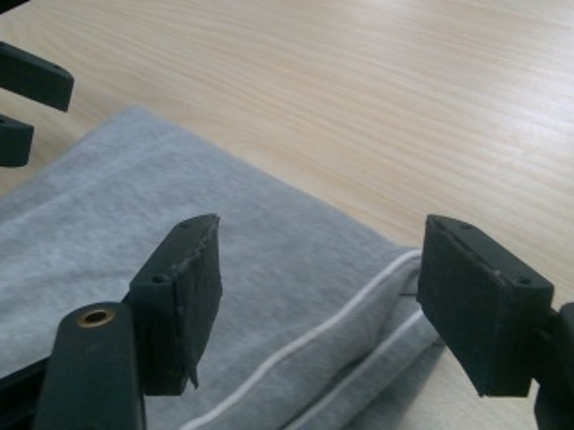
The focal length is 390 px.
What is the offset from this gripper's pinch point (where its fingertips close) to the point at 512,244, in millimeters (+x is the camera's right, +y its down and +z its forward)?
(95, 7, 65)

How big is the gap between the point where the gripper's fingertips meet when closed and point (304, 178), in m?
0.106

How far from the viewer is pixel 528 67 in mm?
249

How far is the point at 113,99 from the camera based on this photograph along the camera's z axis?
0.280 m

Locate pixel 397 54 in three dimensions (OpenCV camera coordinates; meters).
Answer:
(0.077, -0.112, 0.271)

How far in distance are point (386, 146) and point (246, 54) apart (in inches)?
5.47

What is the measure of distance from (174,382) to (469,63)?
268 mm

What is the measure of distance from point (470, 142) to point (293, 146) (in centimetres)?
10.0

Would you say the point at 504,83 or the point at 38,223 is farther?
the point at 504,83

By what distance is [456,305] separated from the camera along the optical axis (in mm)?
83

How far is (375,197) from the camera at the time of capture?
202mm

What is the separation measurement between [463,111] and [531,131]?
1.49 inches

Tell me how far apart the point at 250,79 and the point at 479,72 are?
152 millimetres

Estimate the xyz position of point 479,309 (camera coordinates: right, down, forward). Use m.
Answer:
(0.037, 0.018, 0.075)

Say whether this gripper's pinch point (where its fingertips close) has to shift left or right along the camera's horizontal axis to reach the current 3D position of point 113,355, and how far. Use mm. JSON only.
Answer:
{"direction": "left", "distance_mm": 33}

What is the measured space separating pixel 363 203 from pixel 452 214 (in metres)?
0.044

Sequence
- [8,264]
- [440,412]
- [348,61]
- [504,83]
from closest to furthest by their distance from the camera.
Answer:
[440,412] → [8,264] → [504,83] → [348,61]

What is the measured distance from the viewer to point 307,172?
0.217m

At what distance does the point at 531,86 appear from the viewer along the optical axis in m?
0.238

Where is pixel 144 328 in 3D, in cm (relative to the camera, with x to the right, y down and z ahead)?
(-2.5, 2.0, 6.8)

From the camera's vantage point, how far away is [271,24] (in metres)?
0.315

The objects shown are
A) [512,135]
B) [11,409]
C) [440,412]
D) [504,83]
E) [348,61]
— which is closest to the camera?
[11,409]

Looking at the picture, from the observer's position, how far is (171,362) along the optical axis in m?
0.070

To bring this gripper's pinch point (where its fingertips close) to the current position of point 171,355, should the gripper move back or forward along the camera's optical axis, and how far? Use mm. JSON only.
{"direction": "back", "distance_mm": 43}

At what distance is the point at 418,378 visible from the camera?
150mm

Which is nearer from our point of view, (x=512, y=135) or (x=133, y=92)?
(x=512, y=135)

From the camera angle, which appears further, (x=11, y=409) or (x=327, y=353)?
(x=327, y=353)
